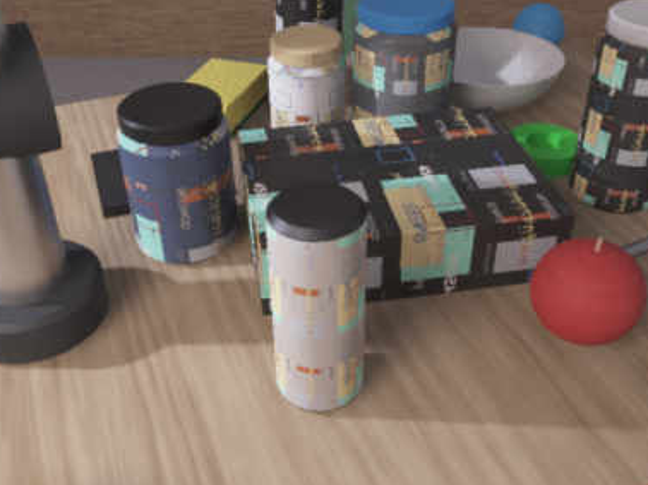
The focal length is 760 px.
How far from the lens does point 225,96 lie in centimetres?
72.5

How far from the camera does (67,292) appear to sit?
493 millimetres

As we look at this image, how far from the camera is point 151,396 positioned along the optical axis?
0.466m

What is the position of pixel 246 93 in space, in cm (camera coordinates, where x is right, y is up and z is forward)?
(-7.6, 14.5, 73.8)

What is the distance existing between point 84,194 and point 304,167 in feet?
0.684

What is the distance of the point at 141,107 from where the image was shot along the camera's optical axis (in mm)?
525

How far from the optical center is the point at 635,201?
1.982 ft

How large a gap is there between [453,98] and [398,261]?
0.273 m

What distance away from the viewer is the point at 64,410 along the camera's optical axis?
0.458m

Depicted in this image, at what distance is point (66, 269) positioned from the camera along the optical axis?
0.502m

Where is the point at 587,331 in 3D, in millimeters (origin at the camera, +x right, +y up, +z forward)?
(159, -54, 466)

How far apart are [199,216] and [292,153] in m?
0.093

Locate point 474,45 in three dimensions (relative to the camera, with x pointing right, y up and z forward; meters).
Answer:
(0.160, 0.211, 0.822)

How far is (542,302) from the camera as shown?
1.570 ft

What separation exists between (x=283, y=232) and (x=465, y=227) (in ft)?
0.563

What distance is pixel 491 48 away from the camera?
0.820 m
